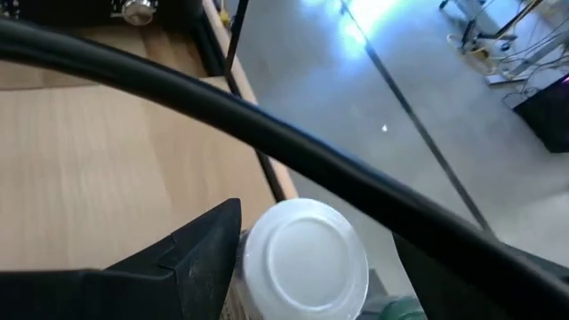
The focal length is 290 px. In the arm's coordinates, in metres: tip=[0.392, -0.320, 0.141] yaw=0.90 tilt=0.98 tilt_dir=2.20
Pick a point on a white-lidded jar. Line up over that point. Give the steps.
White-lidded jar: pixel (308, 258)
Going straight down, the gripper lands at: (244, 269)
Offset right in the image ≈ -0.010 m (measured parallel to the ground, though from here the point appears right of the landing spot)
Offset up in the image ≈ -0.022 m (measured parallel to the ground, though from here the point appears above the landing spot)
Image right, in the arm's axes = (cos(yaw), sin(yaw)) = (cos(0.90), sin(0.90)) = (0.622, 0.783)
Image up, in the arm's axes = (-sin(yaw), cos(yaw)) = (-0.783, 0.622)
Move = offset right * image right + offset up * image up = -0.010 * (0.622, 0.783) + (-0.022) * (-0.783, 0.622) = (0.011, -0.022) m
New position = tip + move = (0.392, -0.320) + (0.011, -0.022) = (0.403, -0.342) m
Length of the move = sqrt(0.011^2 + (-0.022)^2) = 0.025 m
Lined up before the move (within 0.02 m)? 0.025 >= 0.02, so no
